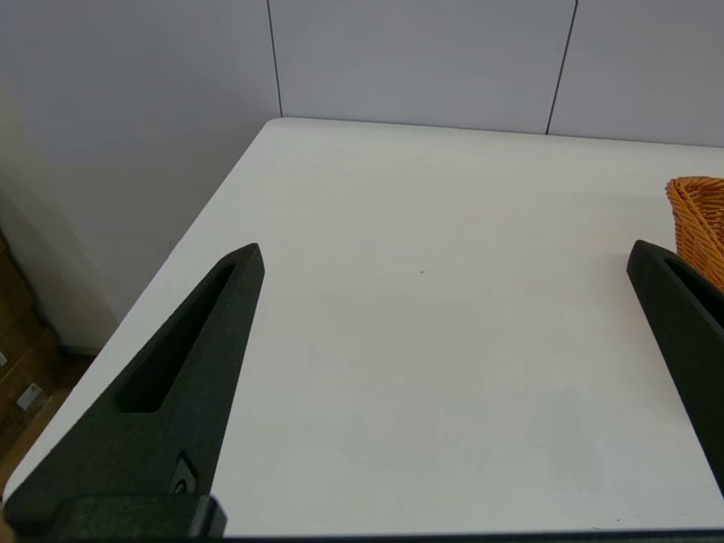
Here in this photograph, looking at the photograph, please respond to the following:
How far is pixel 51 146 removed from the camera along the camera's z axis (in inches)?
32.35

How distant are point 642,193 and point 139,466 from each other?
0.64 meters

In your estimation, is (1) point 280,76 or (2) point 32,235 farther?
(2) point 32,235

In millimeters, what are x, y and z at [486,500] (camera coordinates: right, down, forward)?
(75, 139, 285)

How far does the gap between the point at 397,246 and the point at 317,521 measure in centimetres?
26.7

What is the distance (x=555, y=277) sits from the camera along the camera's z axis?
444 mm

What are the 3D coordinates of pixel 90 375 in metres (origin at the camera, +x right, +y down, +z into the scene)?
(-0.189, 0.073, 0.364)

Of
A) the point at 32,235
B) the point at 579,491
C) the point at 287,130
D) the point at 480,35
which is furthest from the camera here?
the point at 32,235

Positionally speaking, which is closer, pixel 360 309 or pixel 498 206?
pixel 360 309

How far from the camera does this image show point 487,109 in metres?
0.68

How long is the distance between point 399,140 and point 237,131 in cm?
25.3

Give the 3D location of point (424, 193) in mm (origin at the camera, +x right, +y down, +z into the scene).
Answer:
(74, -90, 559)

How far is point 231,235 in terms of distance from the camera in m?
0.49

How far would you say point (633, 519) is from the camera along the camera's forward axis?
27.2cm

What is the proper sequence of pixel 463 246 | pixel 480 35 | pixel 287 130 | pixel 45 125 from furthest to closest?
pixel 45 125, pixel 287 130, pixel 480 35, pixel 463 246

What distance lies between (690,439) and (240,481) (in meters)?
0.30

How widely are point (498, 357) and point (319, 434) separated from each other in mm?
147

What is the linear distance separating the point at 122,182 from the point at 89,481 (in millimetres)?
873

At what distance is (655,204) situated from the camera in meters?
0.55

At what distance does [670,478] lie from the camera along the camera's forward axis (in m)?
0.29

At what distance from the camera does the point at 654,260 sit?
0.10 meters

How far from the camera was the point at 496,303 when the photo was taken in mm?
417

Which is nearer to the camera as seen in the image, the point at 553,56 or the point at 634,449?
the point at 634,449
